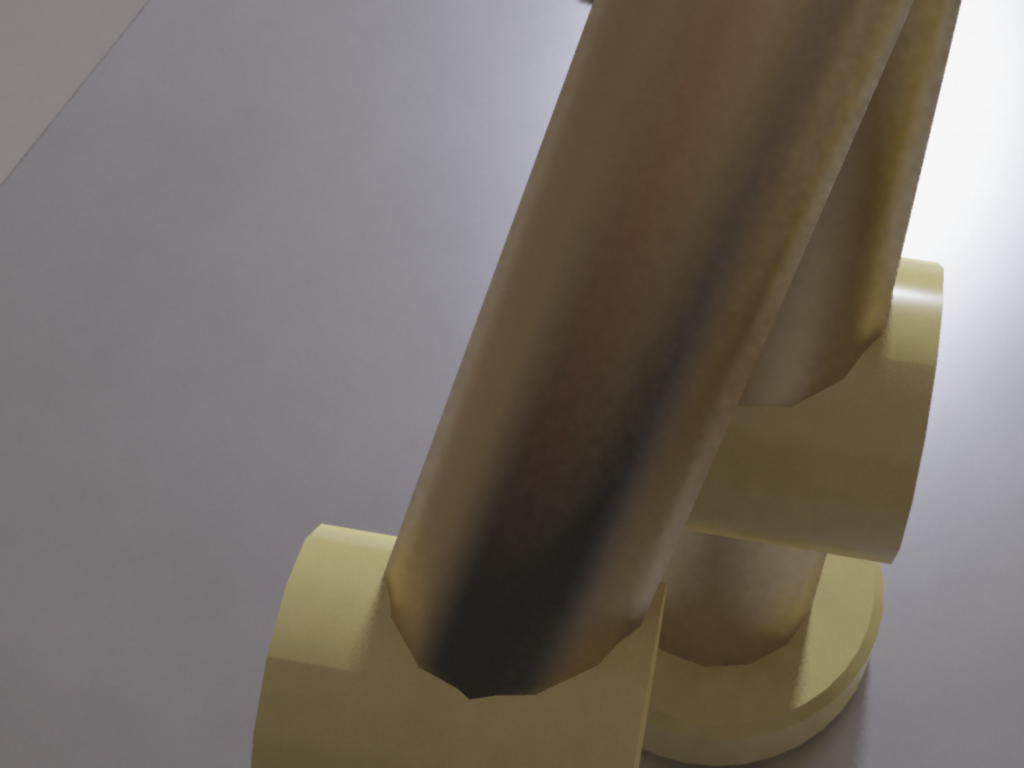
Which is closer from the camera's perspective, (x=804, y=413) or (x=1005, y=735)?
(x=804, y=413)

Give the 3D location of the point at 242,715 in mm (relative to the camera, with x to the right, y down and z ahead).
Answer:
(-99, 122, 780)

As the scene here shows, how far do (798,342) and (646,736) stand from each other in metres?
0.225

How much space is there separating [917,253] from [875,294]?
30.5cm

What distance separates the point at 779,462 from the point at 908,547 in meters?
0.222

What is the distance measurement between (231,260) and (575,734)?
38.1 cm

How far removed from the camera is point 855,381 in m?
0.600

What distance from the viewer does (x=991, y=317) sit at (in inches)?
33.93

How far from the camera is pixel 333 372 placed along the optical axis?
85.2 centimetres

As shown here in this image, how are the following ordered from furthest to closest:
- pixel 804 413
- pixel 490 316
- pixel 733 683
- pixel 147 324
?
pixel 147 324 → pixel 733 683 → pixel 804 413 → pixel 490 316

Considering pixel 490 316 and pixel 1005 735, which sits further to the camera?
pixel 1005 735

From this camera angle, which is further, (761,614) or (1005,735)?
(1005,735)

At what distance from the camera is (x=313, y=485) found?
0.826 meters

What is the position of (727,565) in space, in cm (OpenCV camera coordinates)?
(6.9, 5.8, 67.7)

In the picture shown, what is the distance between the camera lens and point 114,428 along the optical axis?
0.840 m

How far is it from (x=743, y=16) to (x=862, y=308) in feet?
0.434

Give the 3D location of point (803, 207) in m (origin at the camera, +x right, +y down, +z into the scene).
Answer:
(0.069, -0.042, 0.504)

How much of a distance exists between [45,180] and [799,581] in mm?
384

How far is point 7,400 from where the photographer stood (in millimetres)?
847

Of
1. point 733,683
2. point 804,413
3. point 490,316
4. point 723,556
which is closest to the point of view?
point 490,316

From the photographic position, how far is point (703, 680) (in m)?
0.747

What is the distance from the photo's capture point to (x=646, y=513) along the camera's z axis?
0.535 meters

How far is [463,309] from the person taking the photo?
866mm
